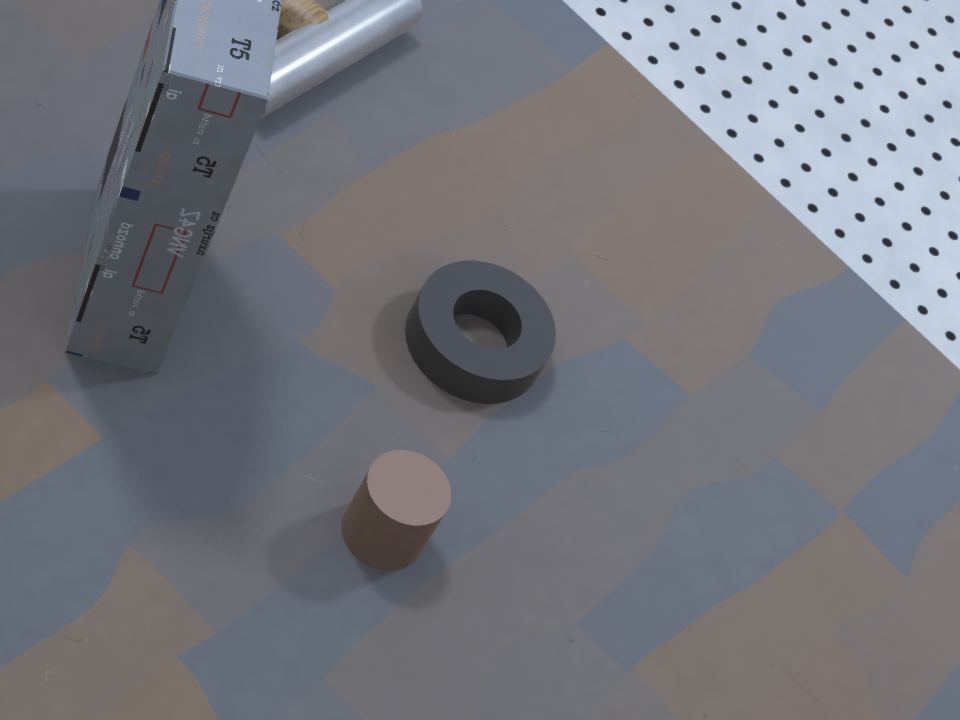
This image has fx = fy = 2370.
1. So how far is the cylinder at (395, 510) from pixel (205, 249)? (Unit: centimeters) No need to be exact.
13 centimeters
2. how far apart pixel (157, 350) and the box at (170, 174)
(Unit: centimeters) No need to be exact.
11 centimeters
3. What is the distance between the camera and pixel (449, 270)? (Unit: centimeters) No need to be exact.
105 centimeters
4. what is distance of the box at (170, 174) to the camera
(Unit: centimeters) No need to be exact.
89 centimeters
